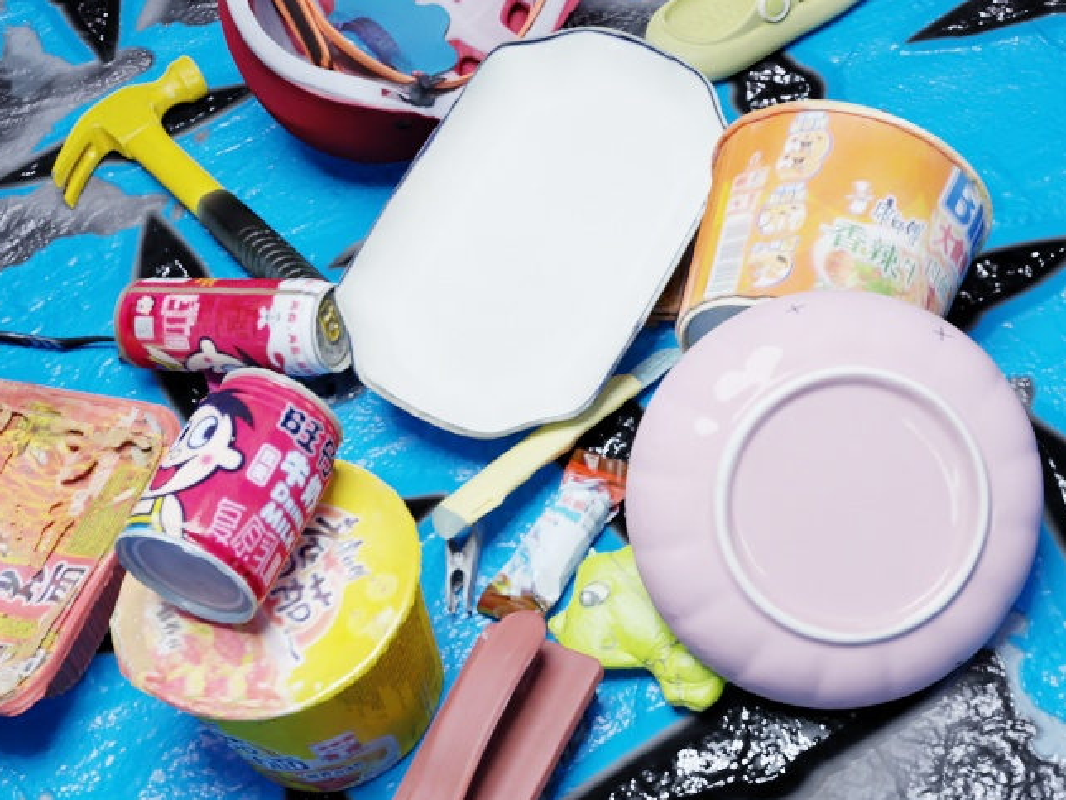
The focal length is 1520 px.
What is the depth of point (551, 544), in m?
0.757
